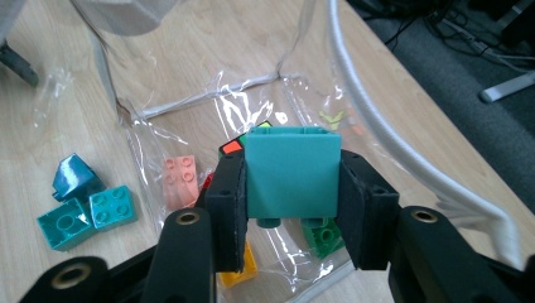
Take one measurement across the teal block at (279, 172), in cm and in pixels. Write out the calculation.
Actual size: about 2.9 cm
Edges: (247, 175), (338, 169)
Apparent size = sqrt((338 - 247)^2 + (175 - 169)^2) = 91 px
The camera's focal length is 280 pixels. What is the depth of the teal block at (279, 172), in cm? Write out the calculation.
Depth = focal length * actual size / apparent size = 280 * 2.9 / 91 = 8.9 cm
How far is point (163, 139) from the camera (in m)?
0.298
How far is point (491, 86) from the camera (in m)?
1.413
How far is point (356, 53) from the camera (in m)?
0.407
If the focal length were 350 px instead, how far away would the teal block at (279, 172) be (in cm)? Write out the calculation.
Depth = focal length * actual size / apparent size = 350 * 2.9 / 91 = 11.2 cm
